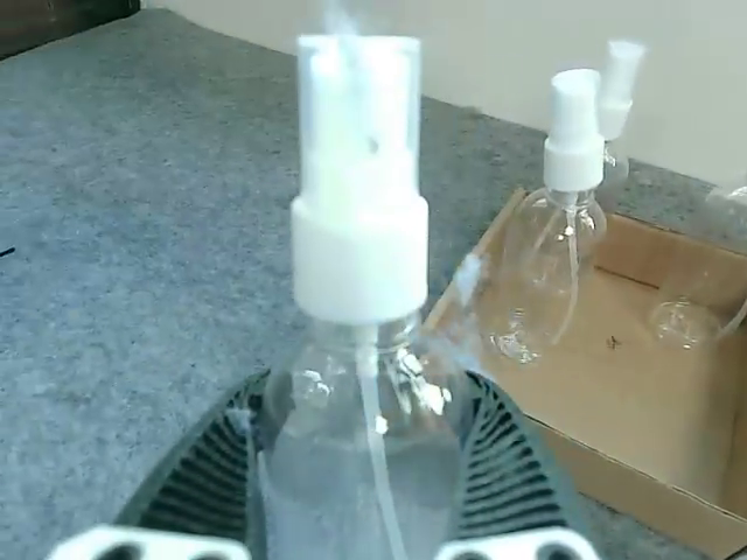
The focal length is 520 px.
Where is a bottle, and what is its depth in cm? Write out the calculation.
Location: (558, 224)
Opposite edges: (519, 205), (605, 231)
Size in the image = √((605 - 519)² + (231 - 205)²) = 90 px
Actual size ≈ 3.8 cm
Depth = focal length · actual size / size in the image = 520 · 3.8 / 90 = 22.0 cm
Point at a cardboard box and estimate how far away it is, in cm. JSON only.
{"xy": [639, 414], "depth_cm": 25.8}
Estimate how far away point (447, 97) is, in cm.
48.9
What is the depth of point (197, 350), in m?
0.286
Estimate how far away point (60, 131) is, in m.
0.451
